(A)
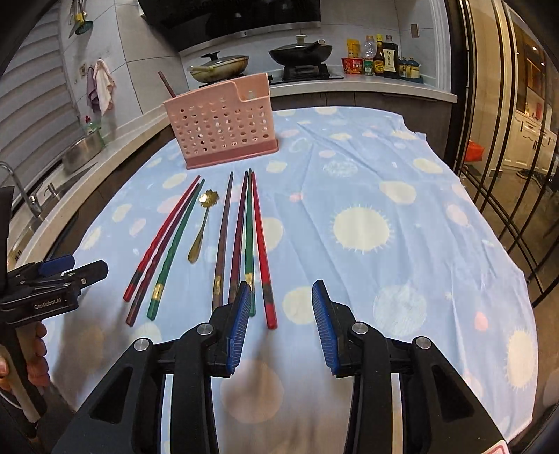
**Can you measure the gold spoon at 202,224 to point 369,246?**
roughly 193 mm

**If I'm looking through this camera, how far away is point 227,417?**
107 mm.

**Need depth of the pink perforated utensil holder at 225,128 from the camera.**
Estimated at 329 mm.

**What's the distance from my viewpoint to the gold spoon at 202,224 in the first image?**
256 mm.

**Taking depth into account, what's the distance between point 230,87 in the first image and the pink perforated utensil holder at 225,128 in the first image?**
Somewhere around 75 mm.

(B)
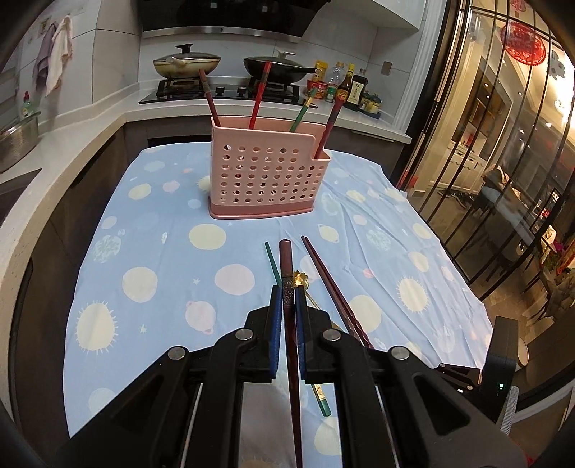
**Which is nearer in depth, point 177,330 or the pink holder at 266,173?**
I'd say point 177,330.

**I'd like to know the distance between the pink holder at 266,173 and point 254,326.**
They're about 250 mm apart.

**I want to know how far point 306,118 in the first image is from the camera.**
Approximately 489 mm.

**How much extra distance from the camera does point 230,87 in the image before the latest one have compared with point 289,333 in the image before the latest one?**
125 mm more distance.

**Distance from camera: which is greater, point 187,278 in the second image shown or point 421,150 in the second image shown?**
I'd go with point 421,150 in the second image shown.

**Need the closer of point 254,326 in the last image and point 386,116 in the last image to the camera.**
It's point 254,326 in the last image.

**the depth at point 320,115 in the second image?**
783 mm, roughly.

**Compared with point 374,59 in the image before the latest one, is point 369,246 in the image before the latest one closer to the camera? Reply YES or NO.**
YES.

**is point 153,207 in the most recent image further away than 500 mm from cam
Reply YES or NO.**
NO.

